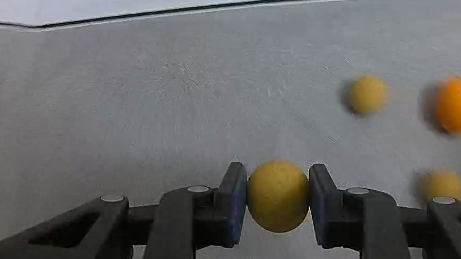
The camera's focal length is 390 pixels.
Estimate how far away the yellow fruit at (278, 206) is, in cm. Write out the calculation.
Physical size ≈ 2.6 cm
Opposite edges: (278, 159), (278, 233)
Apparent size = 233 - 159 = 74 px
Depth = focal length · physical size / apparent size = 390 · 2.6 / 74 = 13.7 cm
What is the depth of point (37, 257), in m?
0.06
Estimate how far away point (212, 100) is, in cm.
28.5
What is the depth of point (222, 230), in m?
0.10
